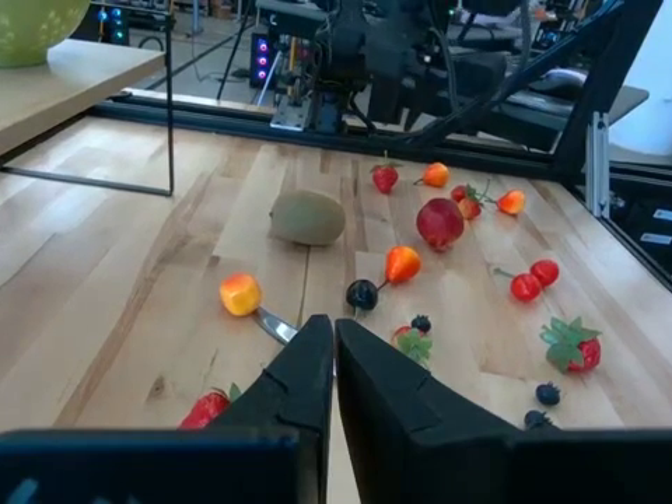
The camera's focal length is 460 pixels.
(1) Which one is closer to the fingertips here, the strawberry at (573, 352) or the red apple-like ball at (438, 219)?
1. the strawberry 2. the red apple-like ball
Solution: 1
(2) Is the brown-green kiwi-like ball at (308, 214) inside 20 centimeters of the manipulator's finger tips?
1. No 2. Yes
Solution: 1
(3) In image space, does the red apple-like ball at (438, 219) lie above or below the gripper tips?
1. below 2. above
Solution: 2
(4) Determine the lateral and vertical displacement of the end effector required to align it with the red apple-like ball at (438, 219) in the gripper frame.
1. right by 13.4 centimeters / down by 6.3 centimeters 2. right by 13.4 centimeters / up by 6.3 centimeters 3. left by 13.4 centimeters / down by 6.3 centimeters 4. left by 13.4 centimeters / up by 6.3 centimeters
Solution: 1
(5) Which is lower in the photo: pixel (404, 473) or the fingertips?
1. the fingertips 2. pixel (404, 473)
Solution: 2
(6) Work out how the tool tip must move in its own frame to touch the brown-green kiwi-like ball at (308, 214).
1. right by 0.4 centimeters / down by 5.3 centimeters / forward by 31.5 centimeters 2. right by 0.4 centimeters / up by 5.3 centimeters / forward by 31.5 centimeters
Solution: 1
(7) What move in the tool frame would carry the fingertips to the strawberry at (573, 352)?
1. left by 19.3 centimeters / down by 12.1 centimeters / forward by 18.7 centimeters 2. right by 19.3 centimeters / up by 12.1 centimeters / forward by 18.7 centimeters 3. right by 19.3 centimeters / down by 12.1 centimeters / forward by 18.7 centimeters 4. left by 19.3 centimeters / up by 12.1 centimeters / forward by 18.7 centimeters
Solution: 3
